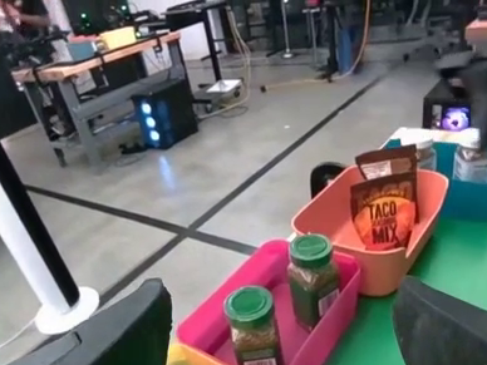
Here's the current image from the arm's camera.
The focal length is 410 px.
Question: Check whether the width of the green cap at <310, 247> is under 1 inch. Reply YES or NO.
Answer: NO

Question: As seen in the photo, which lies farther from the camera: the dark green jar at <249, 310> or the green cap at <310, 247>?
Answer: the green cap

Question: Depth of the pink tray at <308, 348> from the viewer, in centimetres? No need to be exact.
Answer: approximately 38 centimetres

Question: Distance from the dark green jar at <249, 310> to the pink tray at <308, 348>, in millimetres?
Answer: approximately 70 millimetres

